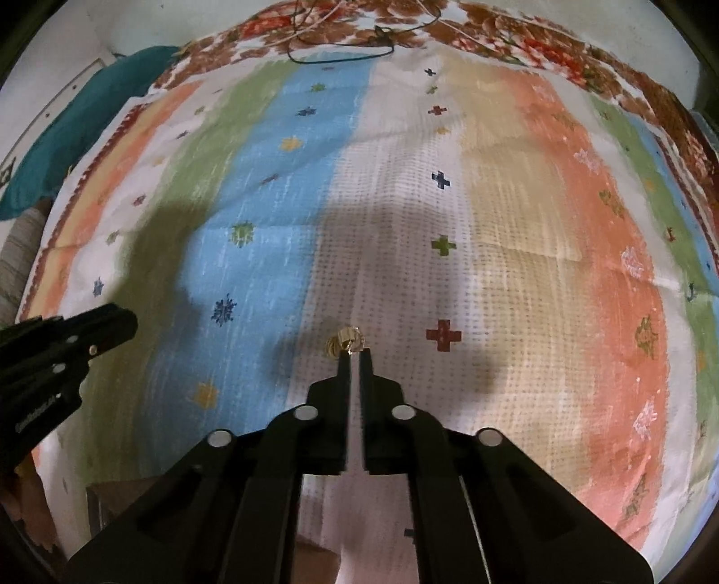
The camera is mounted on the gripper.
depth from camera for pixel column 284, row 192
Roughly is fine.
Roughly 20 cm
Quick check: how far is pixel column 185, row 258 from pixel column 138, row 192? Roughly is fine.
Roughly 17 cm
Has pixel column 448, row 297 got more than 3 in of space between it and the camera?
Yep
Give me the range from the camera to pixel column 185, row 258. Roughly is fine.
Roughly 19 cm
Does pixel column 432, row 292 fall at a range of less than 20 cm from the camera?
Yep
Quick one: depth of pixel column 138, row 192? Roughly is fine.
Roughly 24 cm
